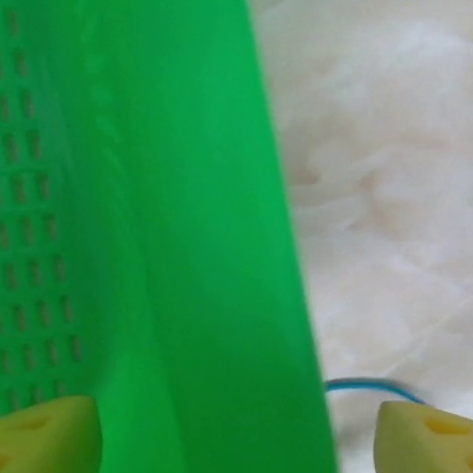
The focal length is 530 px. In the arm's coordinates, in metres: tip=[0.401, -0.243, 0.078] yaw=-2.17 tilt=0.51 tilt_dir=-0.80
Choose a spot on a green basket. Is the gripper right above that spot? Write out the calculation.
Green basket: at (50, 219)
Spot straight below the gripper: (214, 358)
Gap right in the picture ≈ -0.046 m
Gap up in the picture ≈ 0.040 m
Picture right, in the arm's axes = (cos(yaw), sin(yaw)) = (cos(-2.17), sin(-2.17)) = (-0.564, -0.826)
Picture up, in the arm's axes = (-sin(yaw), cos(yaw)) = (0.826, -0.564)
Move = gap right × picture right + gap up × picture up = -0.046 × (-0.564, -0.826) + 0.040 × (0.826, -0.564) = (0.059, 0.015) m
Goal = tip + move = (0.401, -0.243) + (0.059, 0.015) = (0.460, -0.228) m
Length of the move = √(0.059² + 0.015²) = 0.061 m
Lined up (within 0.02 m)? 0.061 ≥ 0.02, so no
